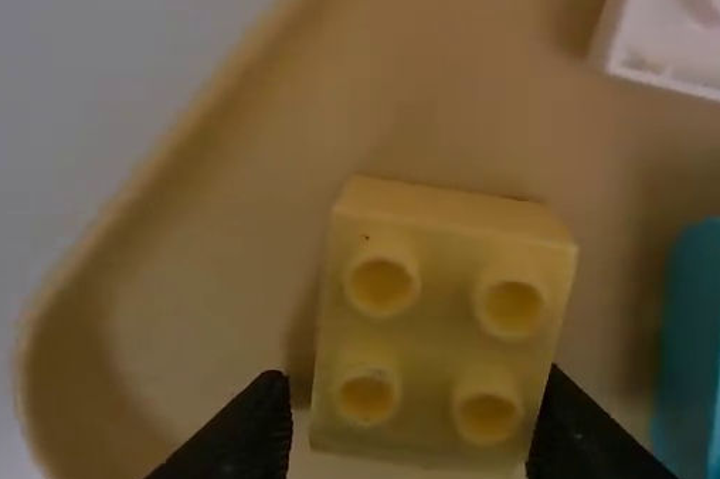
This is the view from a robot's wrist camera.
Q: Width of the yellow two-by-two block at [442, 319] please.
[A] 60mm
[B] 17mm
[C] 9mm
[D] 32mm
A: [D]
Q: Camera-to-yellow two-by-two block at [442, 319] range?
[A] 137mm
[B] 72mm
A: [B]
